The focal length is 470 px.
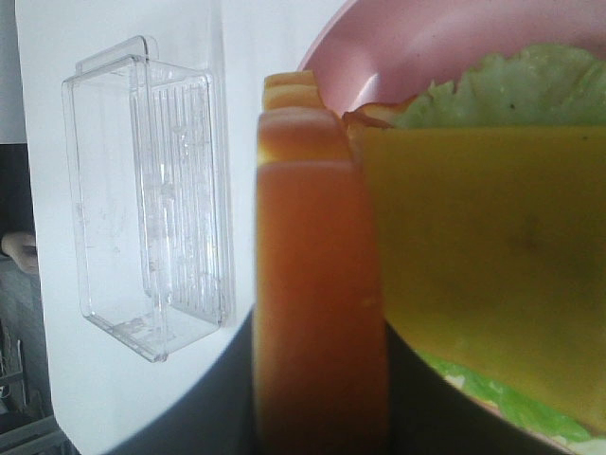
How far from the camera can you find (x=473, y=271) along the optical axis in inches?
5.89

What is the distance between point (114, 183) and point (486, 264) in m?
0.35

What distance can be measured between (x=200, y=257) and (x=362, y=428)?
0.27m

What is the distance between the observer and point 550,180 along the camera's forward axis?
0.13 meters

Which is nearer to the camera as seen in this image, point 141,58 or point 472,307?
point 472,307

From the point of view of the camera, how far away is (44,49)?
53.0 cm

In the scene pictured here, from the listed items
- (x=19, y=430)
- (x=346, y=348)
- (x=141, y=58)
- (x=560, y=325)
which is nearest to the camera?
(x=346, y=348)

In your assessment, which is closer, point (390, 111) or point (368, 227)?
point (368, 227)

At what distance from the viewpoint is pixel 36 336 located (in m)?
3.02

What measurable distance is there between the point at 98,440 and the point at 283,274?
566mm

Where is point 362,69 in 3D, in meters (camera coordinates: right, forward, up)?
(0.024, 0.194, 0.058)

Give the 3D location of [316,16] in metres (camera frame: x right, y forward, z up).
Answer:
(0.006, 0.230, 0.094)

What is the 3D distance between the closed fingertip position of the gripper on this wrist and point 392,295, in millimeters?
60

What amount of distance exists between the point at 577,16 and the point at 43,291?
0.67 m

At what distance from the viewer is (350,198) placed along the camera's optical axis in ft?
0.24

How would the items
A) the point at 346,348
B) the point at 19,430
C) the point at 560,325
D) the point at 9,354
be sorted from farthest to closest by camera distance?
the point at 9,354 > the point at 19,430 > the point at 560,325 > the point at 346,348

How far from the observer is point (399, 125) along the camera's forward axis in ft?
0.55

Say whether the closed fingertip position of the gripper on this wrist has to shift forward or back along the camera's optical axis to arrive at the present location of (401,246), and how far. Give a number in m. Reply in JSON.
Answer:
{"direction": "forward", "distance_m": 0.046}

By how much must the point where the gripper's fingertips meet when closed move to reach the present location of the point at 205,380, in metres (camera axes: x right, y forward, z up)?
(-0.017, -0.038, 0.002)

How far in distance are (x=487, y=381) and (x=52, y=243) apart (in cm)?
56.8

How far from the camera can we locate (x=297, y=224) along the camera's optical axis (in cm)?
7.2

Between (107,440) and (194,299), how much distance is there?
0.28 m

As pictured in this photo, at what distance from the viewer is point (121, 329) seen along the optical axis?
0.34m

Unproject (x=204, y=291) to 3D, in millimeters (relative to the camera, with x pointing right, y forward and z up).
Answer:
(-69, 329, -56)

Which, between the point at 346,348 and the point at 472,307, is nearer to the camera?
the point at 346,348

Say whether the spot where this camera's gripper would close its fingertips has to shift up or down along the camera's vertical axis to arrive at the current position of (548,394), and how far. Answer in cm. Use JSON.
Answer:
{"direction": "down", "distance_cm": 2.2}

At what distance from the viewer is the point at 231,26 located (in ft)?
0.91
